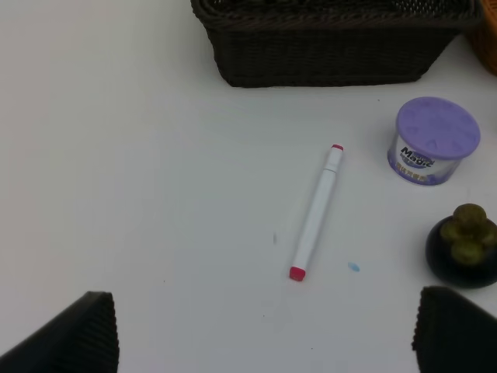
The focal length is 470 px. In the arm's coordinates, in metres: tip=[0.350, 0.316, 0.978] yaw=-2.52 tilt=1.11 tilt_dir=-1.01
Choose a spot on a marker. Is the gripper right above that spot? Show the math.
Marker: at (317, 212)
Where the gripper would land: below the picture
Gap right in the picture ~ 0.109 m
Gap up in the picture ~ 0.274 m
Picture right, in the arm's axes = (cos(yaw), sin(yaw)) = (cos(-2.52), sin(-2.52)) = (-0.813, -0.582)
Picture up, in the arm's axes = (-sin(yaw), cos(yaw)) = (0.582, -0.813)
Move = gap right * picture right + gap up * picture up = 0.109 * (-0.813, -0.582) + 0.274 * (0.582, -0.813) = (0.071, -0.286) m
Goal = tip + move = (0.350, 0.316) + (0.071, -0.286) = (0.421, 0.030) m
Distance to move = sqrt(0.071**2 + (-0.286)**2) = 0.295 m
Lined up (within 0.02 m)? 0.295 >= 0.02, so no
